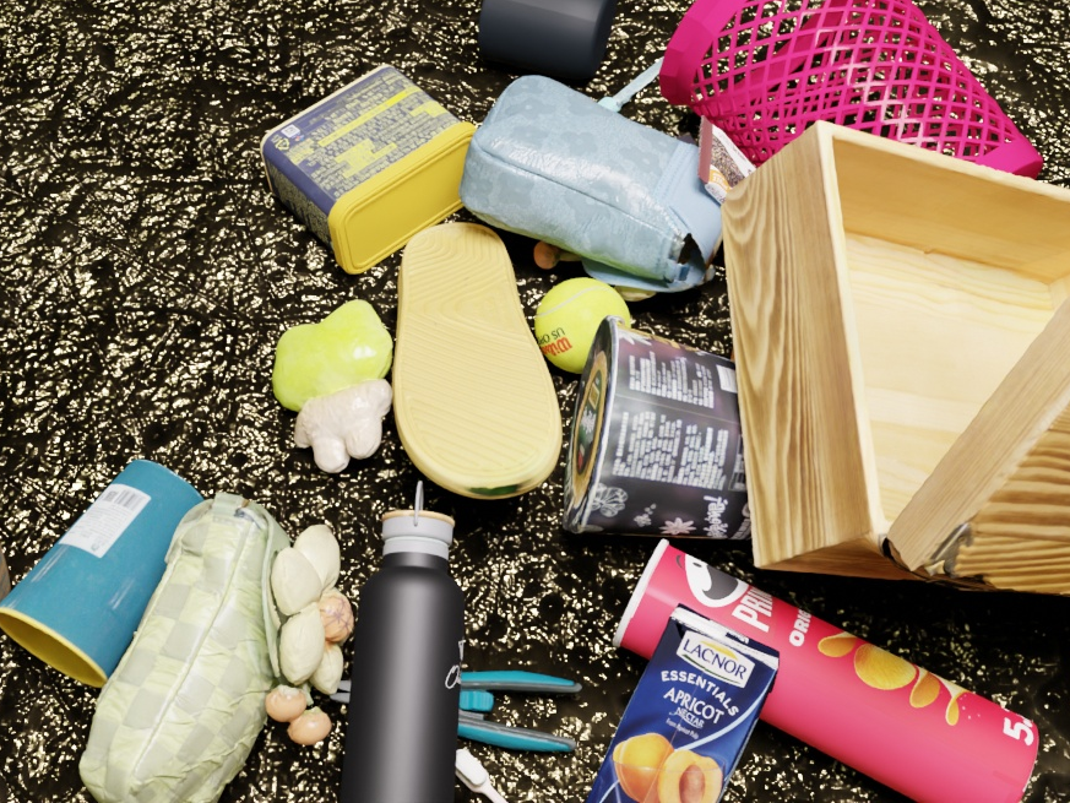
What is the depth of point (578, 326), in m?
0.736
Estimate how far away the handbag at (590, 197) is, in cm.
79.5
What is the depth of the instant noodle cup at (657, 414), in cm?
68.5
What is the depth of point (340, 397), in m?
0.728
